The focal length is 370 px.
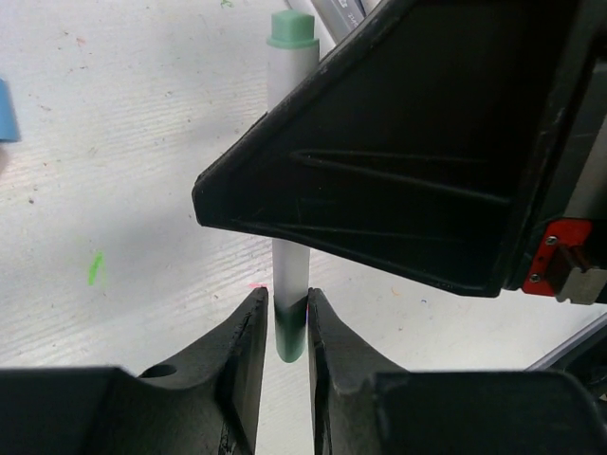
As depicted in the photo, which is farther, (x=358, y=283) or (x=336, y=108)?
(x=358, y=283)

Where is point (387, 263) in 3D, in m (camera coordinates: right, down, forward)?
(0.019, 0.008, 0.092)

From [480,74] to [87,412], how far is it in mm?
73

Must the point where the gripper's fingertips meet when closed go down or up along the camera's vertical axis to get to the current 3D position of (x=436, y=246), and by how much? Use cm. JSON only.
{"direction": "up", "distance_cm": 2.1}

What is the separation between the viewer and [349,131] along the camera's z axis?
0.260 ft

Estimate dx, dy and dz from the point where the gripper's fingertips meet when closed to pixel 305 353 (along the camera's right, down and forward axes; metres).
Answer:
(0.005, 0.065, 0.121)

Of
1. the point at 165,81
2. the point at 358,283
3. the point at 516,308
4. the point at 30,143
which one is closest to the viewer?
the point at 30,143

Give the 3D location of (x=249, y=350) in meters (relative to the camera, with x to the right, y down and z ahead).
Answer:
(-0.014, 0.028, 0.088)

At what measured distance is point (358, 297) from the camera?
284 millimetres

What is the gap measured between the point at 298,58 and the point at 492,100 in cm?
4.2

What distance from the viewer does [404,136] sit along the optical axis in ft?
0.249

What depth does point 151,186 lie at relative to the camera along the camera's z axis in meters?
0.216

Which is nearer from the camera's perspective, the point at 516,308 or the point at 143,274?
the point at 143,274

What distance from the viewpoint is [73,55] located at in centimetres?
19.3

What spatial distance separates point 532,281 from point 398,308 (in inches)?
9.06

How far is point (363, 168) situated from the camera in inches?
3.25

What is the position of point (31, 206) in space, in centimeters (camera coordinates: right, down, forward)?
(-14.7, -1.3, 19.3)

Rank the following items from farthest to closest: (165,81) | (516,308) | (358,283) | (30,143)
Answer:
(516,308) → (358,283) → (165,81) → (30,143)

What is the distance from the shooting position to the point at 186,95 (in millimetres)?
218

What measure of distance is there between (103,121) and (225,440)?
0.646 feet

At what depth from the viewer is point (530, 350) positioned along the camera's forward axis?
0.378 meters

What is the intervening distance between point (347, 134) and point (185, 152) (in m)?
0.166

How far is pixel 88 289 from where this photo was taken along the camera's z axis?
208 mm

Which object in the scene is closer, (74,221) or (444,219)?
(444,219)

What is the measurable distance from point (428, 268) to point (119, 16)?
21.4 centimetres

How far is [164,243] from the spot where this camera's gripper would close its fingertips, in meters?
0.110

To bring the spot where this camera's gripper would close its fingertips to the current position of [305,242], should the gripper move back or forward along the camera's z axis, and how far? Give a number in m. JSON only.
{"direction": "back", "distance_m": 0.051}
